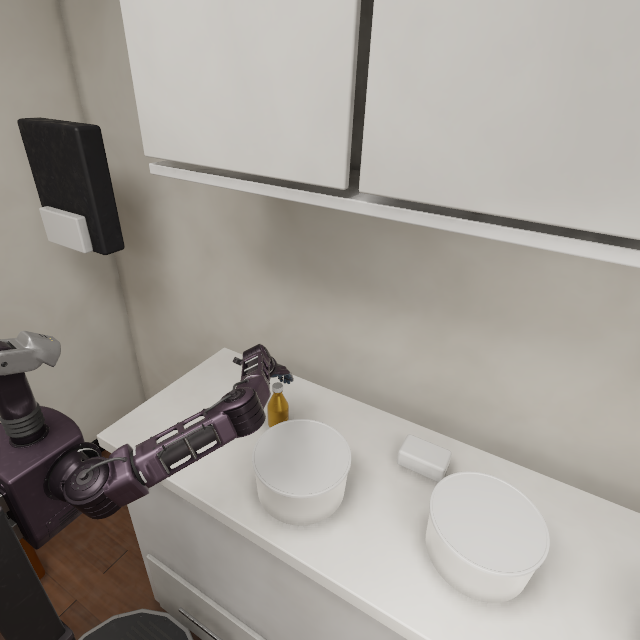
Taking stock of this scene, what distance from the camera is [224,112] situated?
0.944 m

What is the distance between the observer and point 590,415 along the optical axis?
1320 mm

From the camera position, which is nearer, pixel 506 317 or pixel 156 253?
pixel 506 317

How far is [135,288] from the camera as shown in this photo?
2292 mm

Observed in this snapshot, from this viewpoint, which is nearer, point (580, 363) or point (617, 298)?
point (617, 298)

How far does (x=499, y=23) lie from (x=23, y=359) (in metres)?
0.963

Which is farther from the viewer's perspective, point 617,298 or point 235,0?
point 617,298

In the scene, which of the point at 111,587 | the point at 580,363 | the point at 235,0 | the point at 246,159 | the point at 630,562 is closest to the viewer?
the point at 235,0

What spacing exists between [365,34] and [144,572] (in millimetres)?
2262

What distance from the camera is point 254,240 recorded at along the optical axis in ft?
5.641

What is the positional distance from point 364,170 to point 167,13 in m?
0.560

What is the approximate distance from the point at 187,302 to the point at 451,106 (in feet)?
5.505

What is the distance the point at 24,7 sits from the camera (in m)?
1.625

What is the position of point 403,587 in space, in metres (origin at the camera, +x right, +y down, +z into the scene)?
(0.191, 0.611, 0.965)

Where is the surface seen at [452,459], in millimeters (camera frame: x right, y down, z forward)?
(407, 428, 1298)

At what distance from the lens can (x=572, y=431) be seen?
137.2cm

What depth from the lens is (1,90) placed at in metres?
1.635

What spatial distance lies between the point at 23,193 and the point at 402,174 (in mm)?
1757

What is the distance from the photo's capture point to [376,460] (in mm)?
1284

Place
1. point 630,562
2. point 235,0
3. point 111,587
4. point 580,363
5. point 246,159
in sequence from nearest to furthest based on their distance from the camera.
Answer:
1. point 235,0
2. point 246,159
3. point 630,562
4. point 580,363
5. point 111,587

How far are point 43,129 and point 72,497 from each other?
133.4 cm

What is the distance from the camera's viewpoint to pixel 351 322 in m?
1.643

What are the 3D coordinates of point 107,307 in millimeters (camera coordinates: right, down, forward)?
(-1164, -68, 2316)
